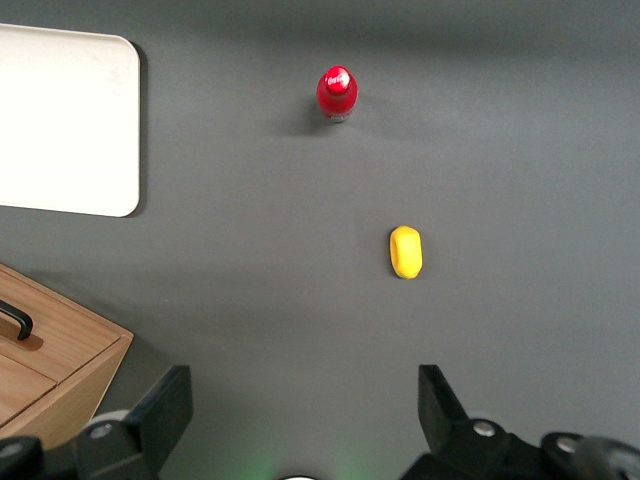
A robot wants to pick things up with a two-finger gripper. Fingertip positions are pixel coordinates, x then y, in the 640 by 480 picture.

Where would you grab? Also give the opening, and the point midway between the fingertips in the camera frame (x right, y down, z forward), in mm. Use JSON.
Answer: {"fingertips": [[383, 251], [424, 249]], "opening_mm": 64, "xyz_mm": [124, 16, 601]}

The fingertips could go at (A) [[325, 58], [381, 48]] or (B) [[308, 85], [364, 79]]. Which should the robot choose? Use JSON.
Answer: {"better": "B", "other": "misses"}

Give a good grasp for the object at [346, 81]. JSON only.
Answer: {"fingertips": [[310, 88], [362, 93]]}

